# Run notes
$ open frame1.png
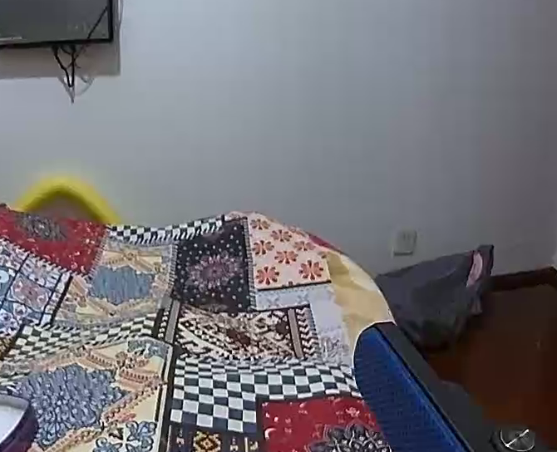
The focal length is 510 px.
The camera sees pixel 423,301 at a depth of 1.67 m.
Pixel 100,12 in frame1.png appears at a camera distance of 1.34 m.
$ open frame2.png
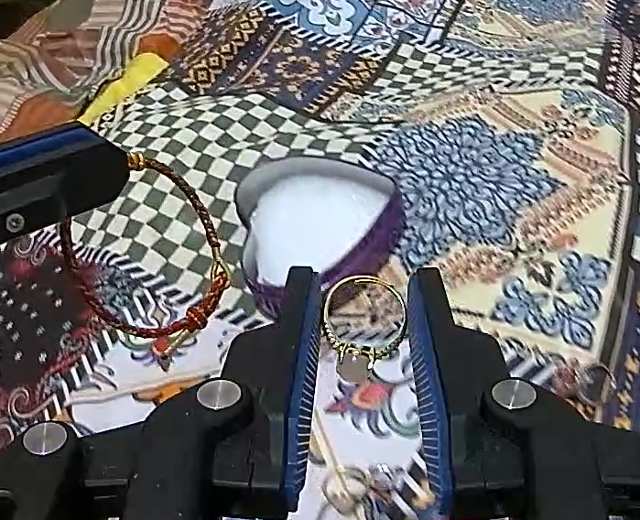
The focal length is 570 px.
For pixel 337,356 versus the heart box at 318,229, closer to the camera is pixel 337,356.
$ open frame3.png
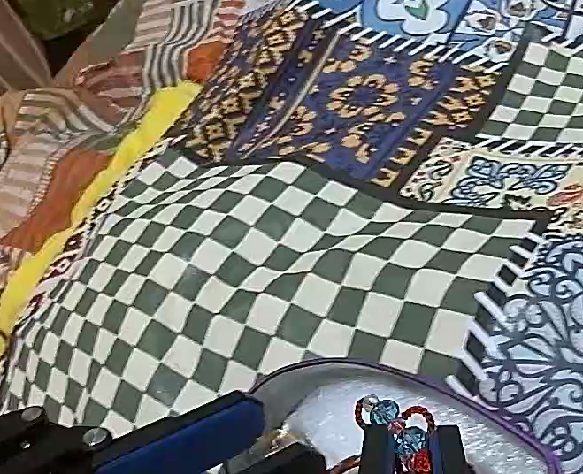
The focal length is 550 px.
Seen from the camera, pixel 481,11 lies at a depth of 0.32 m.
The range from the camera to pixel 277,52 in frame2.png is 0.53 m.
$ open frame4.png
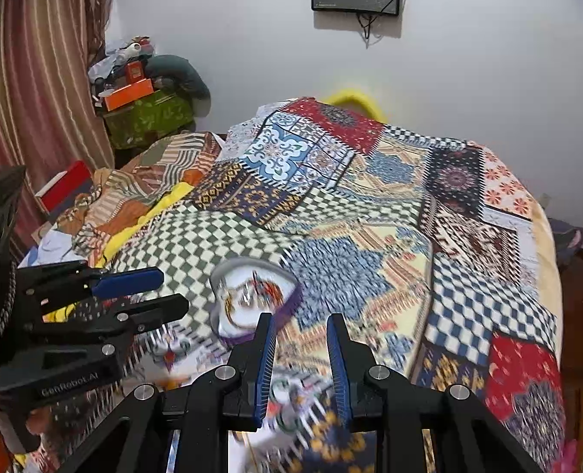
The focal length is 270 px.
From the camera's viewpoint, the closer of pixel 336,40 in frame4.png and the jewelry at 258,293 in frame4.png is the jewelry at 258,293 in frame4.png.
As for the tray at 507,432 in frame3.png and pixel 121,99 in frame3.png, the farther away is pixel 121,99 in frame3.png.
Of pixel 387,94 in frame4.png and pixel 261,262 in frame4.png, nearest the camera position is pixel 261,262 in frame4.png.
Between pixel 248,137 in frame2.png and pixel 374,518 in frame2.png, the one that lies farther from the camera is pixel 248,137 in frame2.png.
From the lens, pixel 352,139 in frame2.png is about 0.39 m away.
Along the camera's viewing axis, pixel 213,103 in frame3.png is 0.33 m out.
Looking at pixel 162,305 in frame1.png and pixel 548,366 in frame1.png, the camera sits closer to pixel 162,305 in frame1.png.
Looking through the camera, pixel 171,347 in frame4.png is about 0.25 m away.
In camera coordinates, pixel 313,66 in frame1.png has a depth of 1.61 m.
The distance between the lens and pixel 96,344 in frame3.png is 0.24 m.
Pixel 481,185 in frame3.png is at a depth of 0.24 m.
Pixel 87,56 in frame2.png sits 0.94 m from the camera.
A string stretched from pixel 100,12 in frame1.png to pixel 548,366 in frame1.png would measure 1.90 m.
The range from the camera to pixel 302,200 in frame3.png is 0.26 m.
